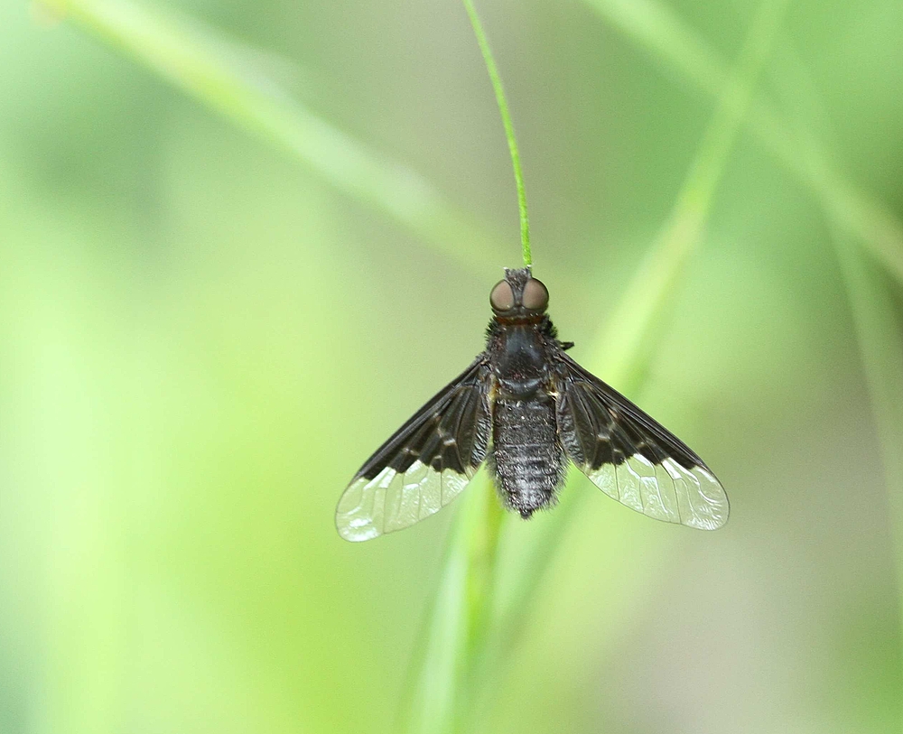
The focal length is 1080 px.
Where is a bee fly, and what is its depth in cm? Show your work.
Position in the image: (528, 436)
Endpoints: (360, 469), (699, 458)
Size in the image = √((699 - 360)² + (469 - 458)²) = 339 px
Physical size ≈ 1.4 cm
Depth = focal length × physical size / size in the image = 1080 × 1.4 / 339 = 4.5 cm
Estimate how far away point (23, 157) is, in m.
0.055
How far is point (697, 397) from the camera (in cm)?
5.4
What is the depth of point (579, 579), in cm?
5.4
